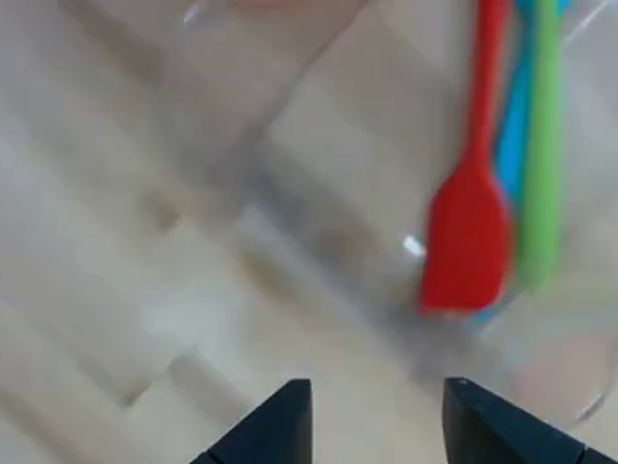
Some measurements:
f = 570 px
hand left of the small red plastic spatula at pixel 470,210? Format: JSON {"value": true}
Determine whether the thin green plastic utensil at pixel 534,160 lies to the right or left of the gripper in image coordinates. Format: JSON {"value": "right"}
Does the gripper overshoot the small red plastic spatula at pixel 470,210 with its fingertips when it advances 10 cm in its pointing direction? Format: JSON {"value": false}
